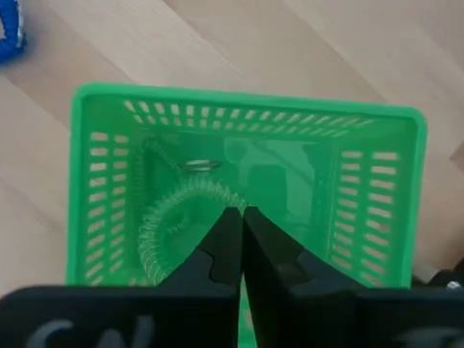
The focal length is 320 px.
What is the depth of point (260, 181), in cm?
18.9
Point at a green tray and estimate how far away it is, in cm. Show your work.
Pixel: (103, 101)
Opposite edges: (69, 184), (419, 194)
Size in pixels = sqrt((419 - 69)^2 + (194 - 184)^2) = 350 px
Physical size ≈ 15.1 cm
Distance from the camera = focal length * physical size / size in pixels = 320 * 15.1 / 350 = 13.8 cm
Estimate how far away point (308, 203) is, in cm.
19.0
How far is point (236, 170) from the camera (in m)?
0.19
